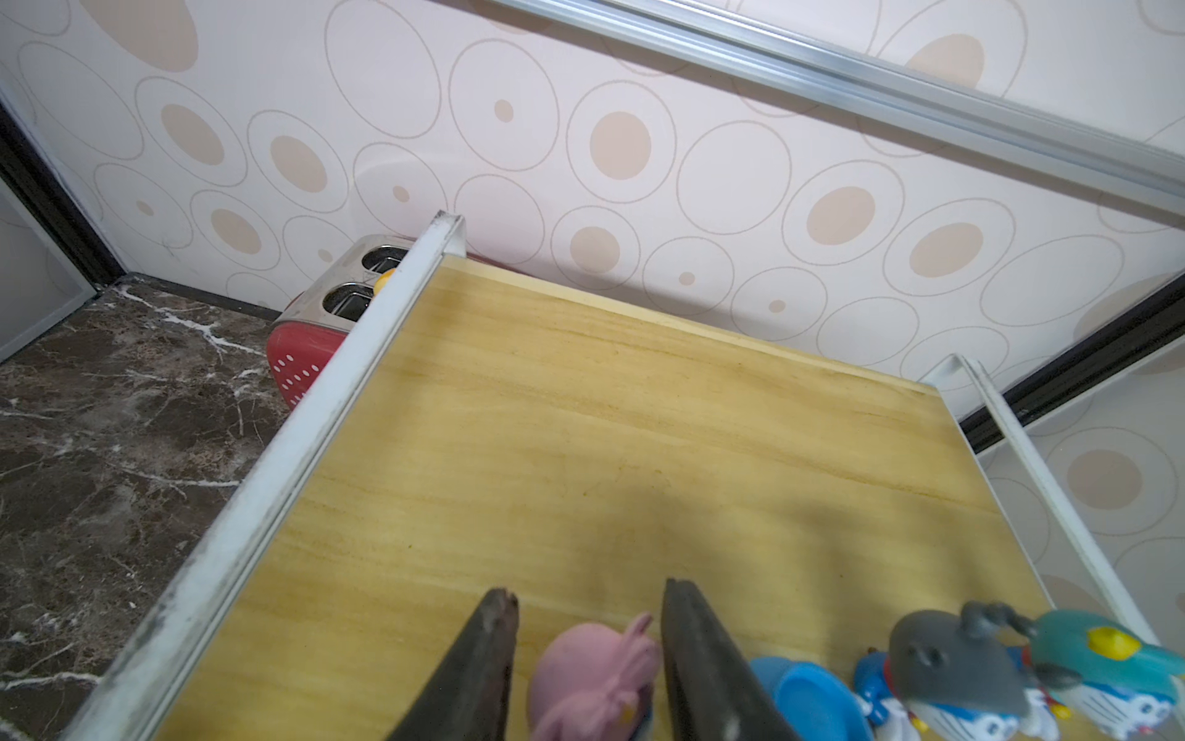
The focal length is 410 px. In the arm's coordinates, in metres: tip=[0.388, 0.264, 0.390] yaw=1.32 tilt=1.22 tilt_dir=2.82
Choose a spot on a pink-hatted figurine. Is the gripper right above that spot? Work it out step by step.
Pink-hatted figurine: pixel (593, 673)
Going straight down, the gripper lands at: (591, 606)
Offset right in the picture ≈ 0.000 m
Offset up in the picture ≈ -0.013 m
Picture right, in the arm's axes = (cos(yaw), sin(yaw)) = (cos(1.32), sin(1.32)) = (0.248, 0.969)
Picture up, in the arm's axes = (-sin(yaw), cos(yaw)) = (-0.969, 0.248)
Move = offset right × picture right + offset up × picture up = 0.000 × (0.248, 0.969) + (-0.013) × (-0.969, 0.248) = (0.013, -0.003) m
Goal = tip + move = (0.388, 0.264) + (0.013, -0.003) = (0.401, 0.261) m
Distance to move = √(0.013² + (-0.003)²) = 0.013 m
Lined up (within 0.02 m)? 0.013 < 0.02, so yes
